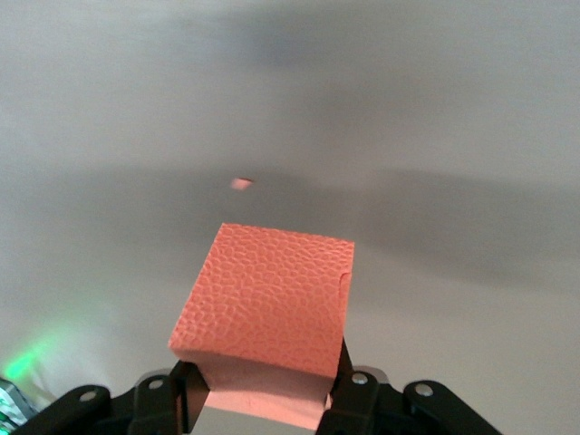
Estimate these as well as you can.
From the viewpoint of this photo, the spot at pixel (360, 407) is ten centimetres away.
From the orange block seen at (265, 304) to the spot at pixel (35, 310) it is fifty-four centimetres.
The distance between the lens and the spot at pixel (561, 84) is seventeen centimetres.
